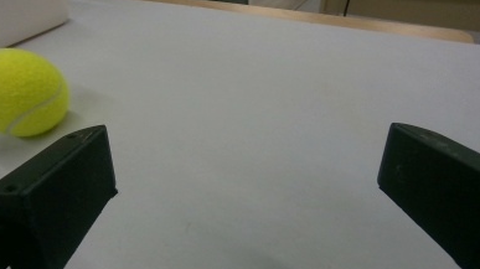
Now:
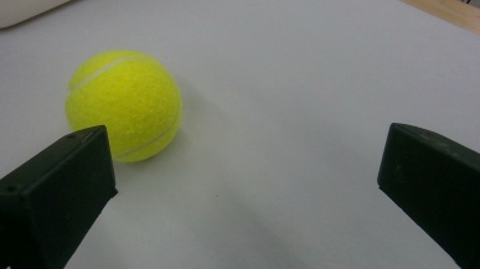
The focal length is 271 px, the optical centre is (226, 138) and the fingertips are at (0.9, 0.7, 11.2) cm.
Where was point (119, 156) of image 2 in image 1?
[7, 130]
